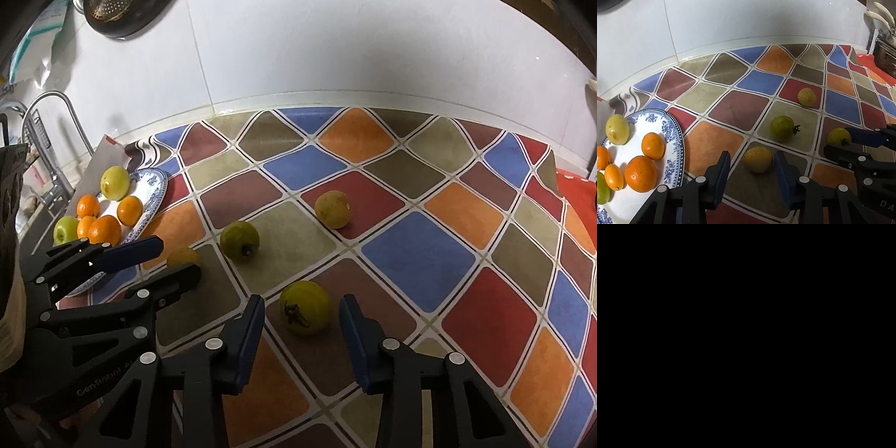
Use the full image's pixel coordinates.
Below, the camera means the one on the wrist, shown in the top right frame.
How wide is the yellow speckled fruit at x=757, y=159 from the gripper's point of view in m?
0.03 meters
How far does the camera sit from the yellow speckled fruit at x=757, y=159 in m?
0.12 meters
What's the distance to the bench at x=731, y=111 from the camera position in m?
0.18 meters
